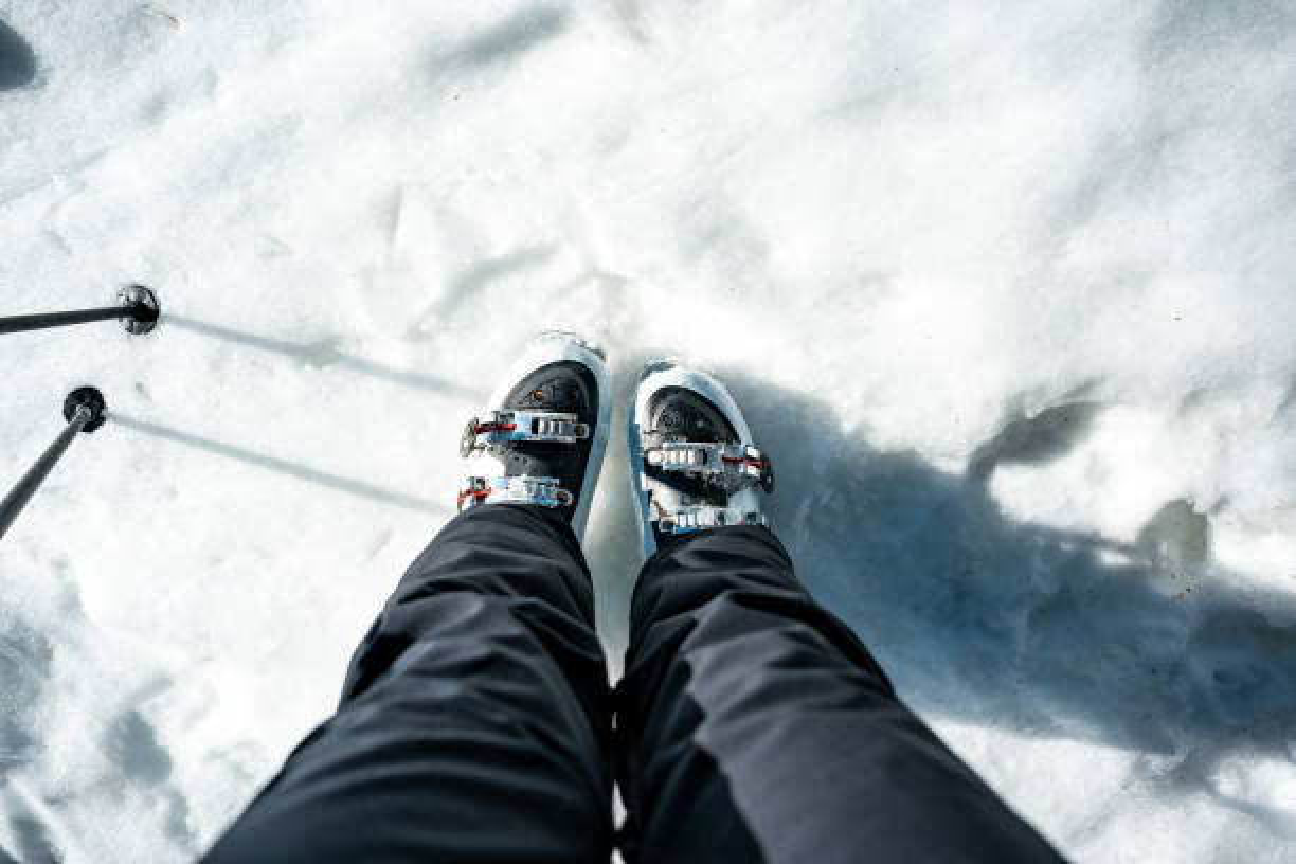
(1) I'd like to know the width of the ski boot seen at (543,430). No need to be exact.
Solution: The ski boot seen at (543,430) is approximately 12 centimeters in width.
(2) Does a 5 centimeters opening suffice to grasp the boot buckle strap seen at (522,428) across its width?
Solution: yes
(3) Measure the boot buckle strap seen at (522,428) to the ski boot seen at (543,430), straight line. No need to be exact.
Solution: The distance separating the boot buckle strap seen at (522,428) and the ski boot seen at (543,430) is roughly 2 centimeters.
